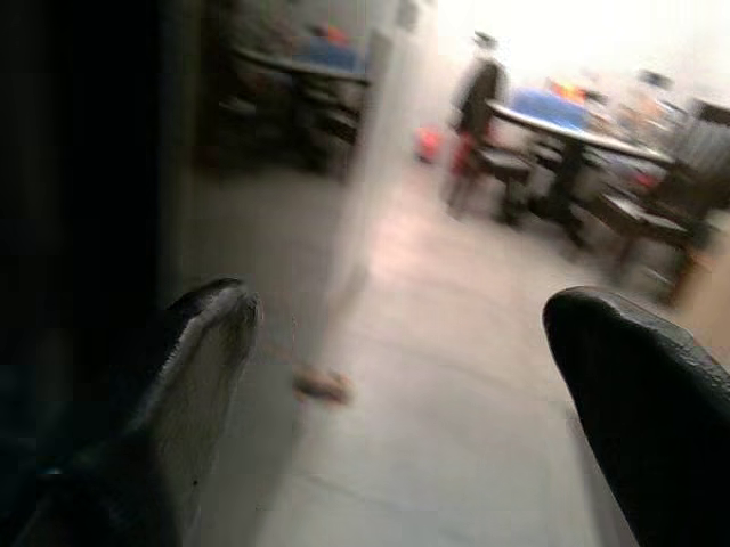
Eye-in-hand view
Behind the spot at pixel (639,465), at a greater camera distance, sits the spot at pixel (318,503), by 80 cm.
Checking the spot at pixel (152,397) against the spot at pixel (582,350), the farther from the camera turns out to be the spot at pixel (582,350).
The estimated depth of the spot at pixel (244,325) from the camera is 10 cm.
The camera is separated from the spot at pixel (687,367) by 7 cm.
Measured from the camera, the spot at pixel (619,337) is 8 cm away.
The spot at pixel (318,503) and the spot at pixel (619,337) sit about 92 cm from each other.
